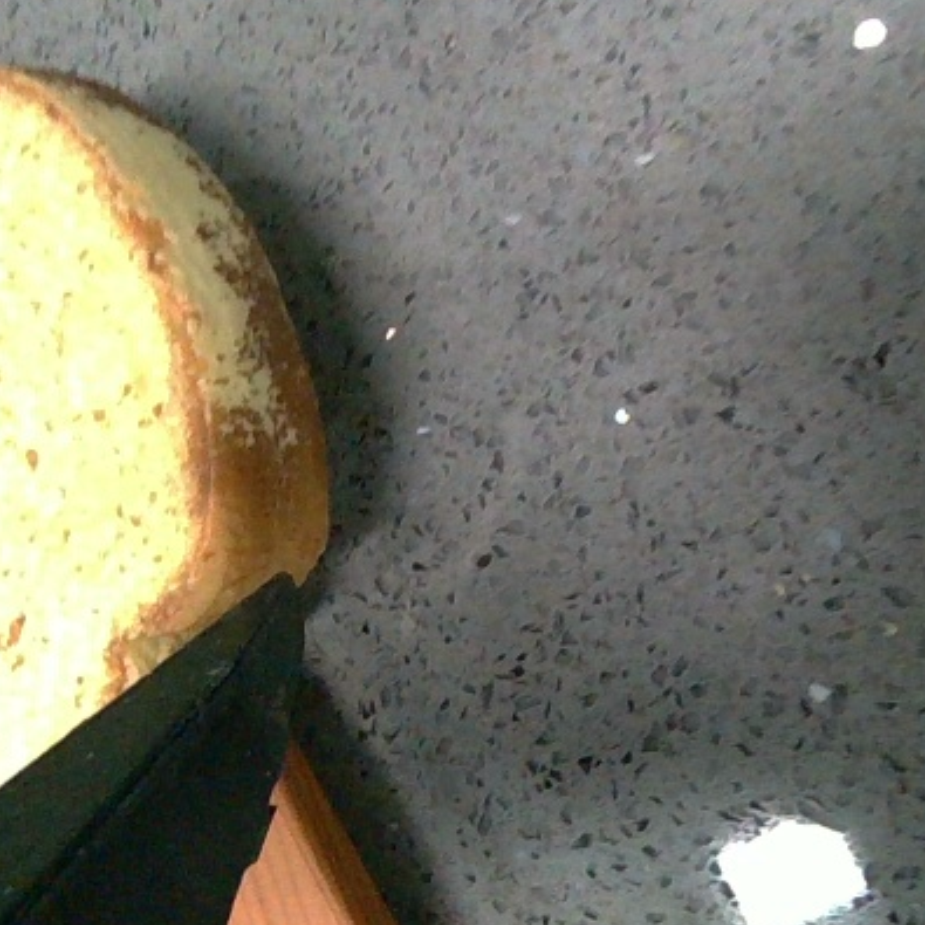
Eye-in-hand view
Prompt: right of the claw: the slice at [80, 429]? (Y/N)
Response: N

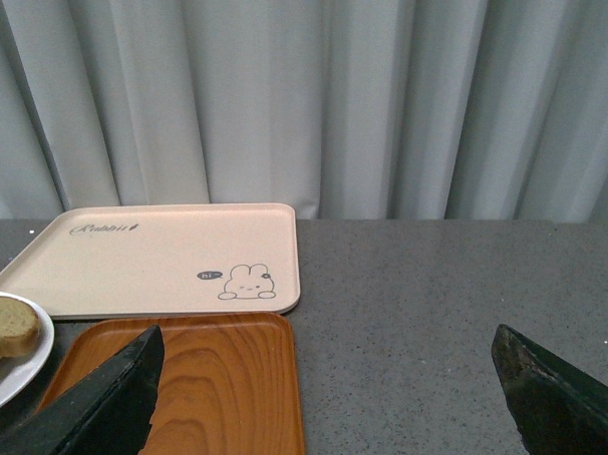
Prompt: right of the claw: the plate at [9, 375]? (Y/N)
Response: N

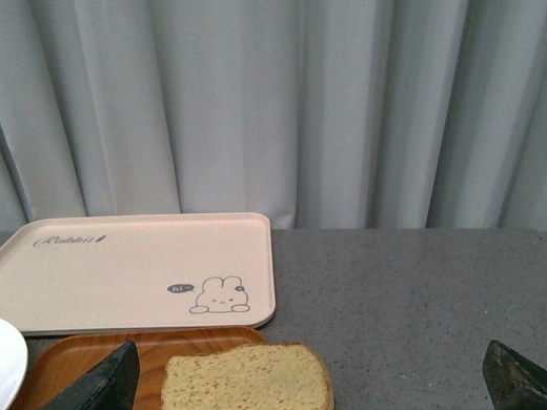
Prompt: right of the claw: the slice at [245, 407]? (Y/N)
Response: N

